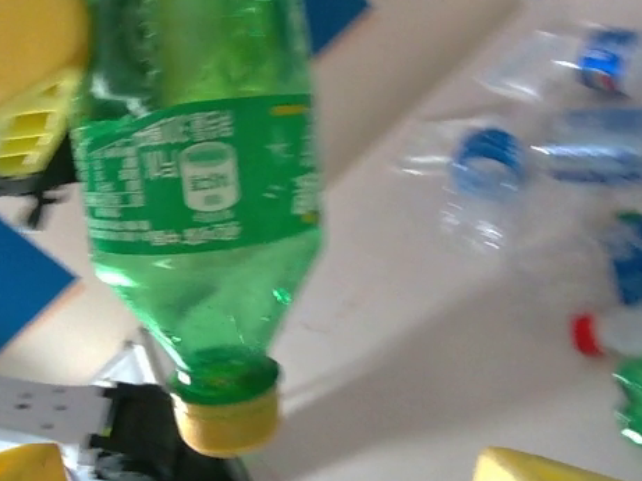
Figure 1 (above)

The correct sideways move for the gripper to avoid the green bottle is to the right.
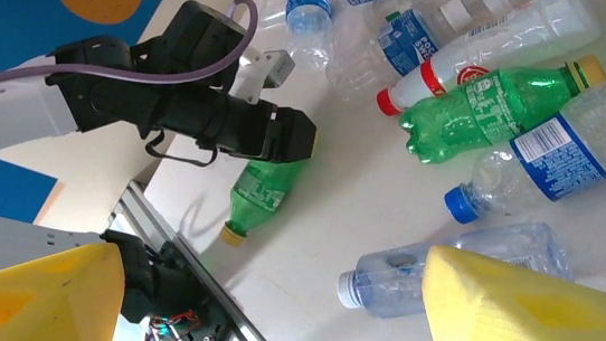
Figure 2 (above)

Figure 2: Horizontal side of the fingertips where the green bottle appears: right
